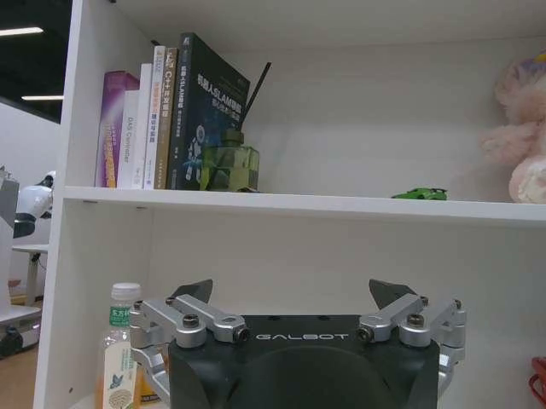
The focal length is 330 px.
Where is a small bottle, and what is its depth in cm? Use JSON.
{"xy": [230, 164], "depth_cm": 55.0}
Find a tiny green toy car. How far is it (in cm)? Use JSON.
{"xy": [432, 192], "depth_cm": 43.8}
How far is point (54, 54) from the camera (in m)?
5.244
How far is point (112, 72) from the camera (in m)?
0.551
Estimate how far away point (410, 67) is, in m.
0.619
